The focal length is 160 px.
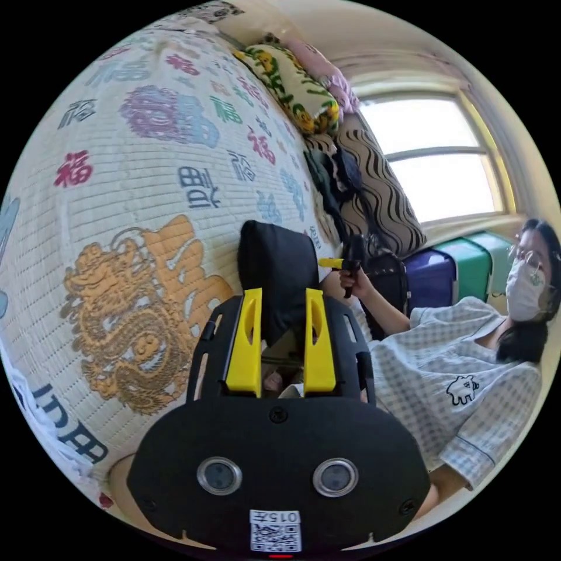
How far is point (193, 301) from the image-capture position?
0.173 m

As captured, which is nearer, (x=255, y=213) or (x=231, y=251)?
(x=231, y=251)

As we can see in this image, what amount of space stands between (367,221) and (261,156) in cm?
96.7

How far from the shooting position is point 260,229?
0.733 feet

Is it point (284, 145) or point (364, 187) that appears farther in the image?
point (364, 187)

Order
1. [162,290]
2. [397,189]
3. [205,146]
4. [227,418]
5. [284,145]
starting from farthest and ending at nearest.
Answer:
[397,189]
[284,145]
[205,146]
[162,290]
[227,418]

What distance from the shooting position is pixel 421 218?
123.3 cm

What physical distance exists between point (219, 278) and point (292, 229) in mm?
276

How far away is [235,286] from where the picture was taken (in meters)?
0.234

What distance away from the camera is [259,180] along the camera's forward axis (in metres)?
0.322

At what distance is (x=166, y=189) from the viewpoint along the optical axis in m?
0.151

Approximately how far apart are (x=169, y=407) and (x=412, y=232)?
1429 mm

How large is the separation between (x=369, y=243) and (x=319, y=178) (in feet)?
1.963

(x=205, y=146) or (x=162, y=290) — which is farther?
(x=205, y=146)

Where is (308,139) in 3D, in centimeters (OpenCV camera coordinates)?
(19.4, -109.9, 93.3)

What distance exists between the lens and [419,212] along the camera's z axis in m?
1.221

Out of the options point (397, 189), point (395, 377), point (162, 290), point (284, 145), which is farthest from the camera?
point (397, 189)

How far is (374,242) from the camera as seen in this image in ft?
3.577

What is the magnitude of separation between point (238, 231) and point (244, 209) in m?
0.052

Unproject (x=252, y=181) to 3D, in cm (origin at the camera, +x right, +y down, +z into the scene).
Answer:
(-6.4, -21.8, 30.1)

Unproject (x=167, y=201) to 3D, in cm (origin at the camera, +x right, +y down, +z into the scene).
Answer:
(-14.0, -10.0, 15.2)

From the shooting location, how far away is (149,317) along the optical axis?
0.413ft

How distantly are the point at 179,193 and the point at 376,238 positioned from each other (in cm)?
125.6
